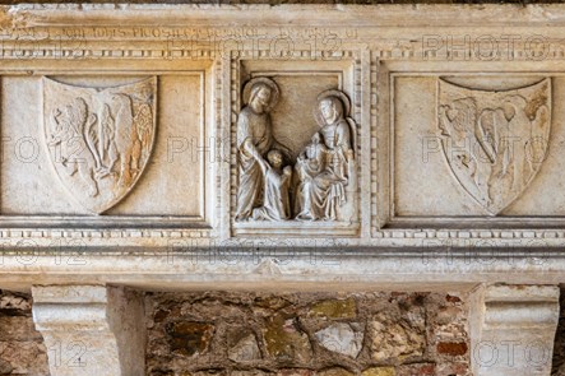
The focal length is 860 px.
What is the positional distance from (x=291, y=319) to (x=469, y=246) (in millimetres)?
922

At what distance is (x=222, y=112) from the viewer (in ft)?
11.1

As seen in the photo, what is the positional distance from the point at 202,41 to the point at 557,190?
1509 millimetres

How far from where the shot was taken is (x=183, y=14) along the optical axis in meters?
3.32

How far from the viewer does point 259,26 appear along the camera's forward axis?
11.1ft

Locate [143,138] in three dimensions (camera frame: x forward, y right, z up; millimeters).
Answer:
(3390, -544, 195)

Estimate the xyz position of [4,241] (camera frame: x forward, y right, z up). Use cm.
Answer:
(335, -107, -21)

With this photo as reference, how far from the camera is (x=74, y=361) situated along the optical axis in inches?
140

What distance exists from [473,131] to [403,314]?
0.91m

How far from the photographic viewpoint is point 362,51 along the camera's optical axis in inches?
133

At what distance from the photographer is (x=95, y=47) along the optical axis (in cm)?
340

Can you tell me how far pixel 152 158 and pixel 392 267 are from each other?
1023 mm

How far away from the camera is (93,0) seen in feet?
12.7

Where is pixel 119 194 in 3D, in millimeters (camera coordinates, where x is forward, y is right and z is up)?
(3378, -636, -25)

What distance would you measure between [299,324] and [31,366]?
120 centimetres

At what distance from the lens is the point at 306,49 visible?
11.1 feet

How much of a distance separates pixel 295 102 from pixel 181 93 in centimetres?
45

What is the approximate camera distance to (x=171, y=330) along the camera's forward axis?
3.83m
